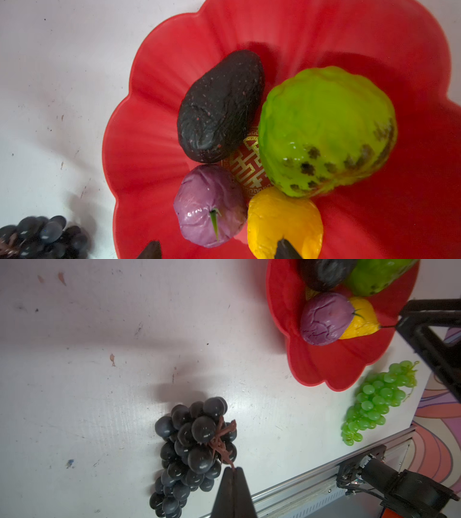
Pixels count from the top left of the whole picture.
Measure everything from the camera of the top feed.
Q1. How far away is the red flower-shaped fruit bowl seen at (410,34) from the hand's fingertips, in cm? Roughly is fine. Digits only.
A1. 15

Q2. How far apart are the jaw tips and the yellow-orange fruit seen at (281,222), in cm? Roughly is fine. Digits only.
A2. 5

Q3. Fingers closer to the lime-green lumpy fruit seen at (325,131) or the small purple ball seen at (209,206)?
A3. small purple ball

